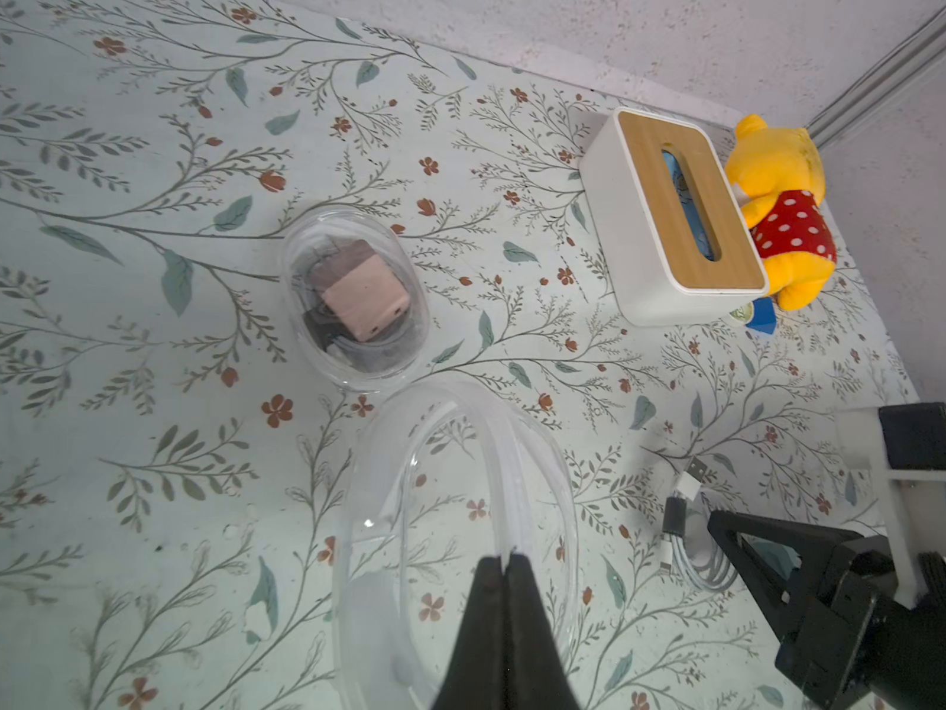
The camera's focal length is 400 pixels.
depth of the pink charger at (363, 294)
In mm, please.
about 240 mm
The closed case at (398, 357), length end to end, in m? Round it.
about 0.13 m
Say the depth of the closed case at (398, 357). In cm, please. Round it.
about 25 cm
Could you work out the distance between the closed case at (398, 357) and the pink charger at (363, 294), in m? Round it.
about 0.04 m
